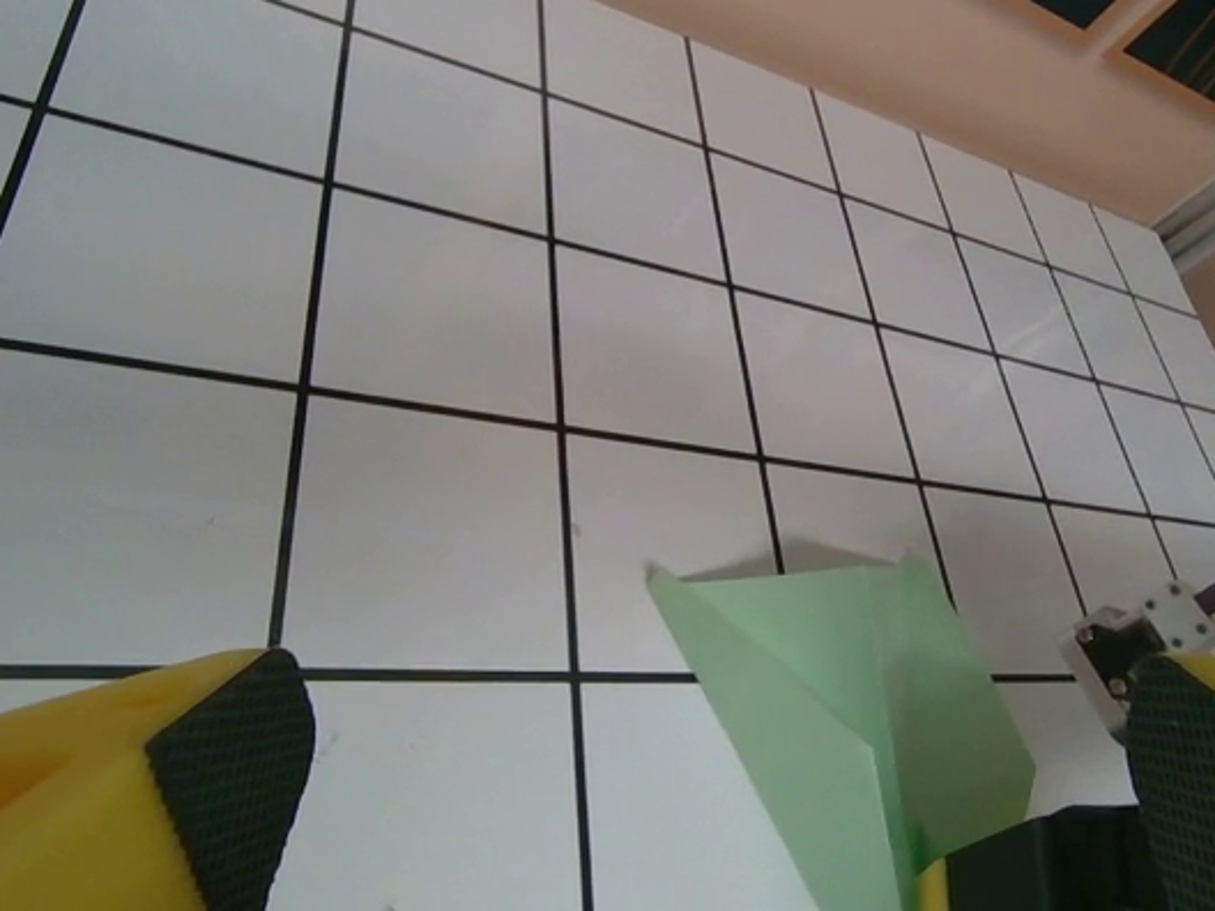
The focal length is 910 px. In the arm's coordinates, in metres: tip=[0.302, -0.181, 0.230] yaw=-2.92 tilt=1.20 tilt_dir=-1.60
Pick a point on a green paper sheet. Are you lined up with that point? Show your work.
Green paper sheet: pixel (845, 682)
Where the gripper would land if lowered vertically: below the picture
Offset right in the picture ≈ 0.199 m
Offset up in the picture ≈ 0.099 m
Picture right, in the arm's axes = (cos(yaw), sin(yaw)) = (cos(-2.92), sin(-2.92)) = (-0.976, -0.220)
Picture up, in the arm's axes = (-sin(yaw), cos(yaw)) = (0.220, -0.976)
Move = offset right · picture right + offset up · picture up = 0.199 · (-0.976, -0.220) + 0.099 · (0.220, -0.976) = (-0.172, -0.140) m
Goal = tip + move = (0.302, -0.181) + (-0.172, -0.140) = (0.130, -0.321) m
Distance to move = √((-0.172)² + (-0.140)²) = 0.222 m
Lined up (within 0.02 m)? 0.222 ≥ 0.02, so no
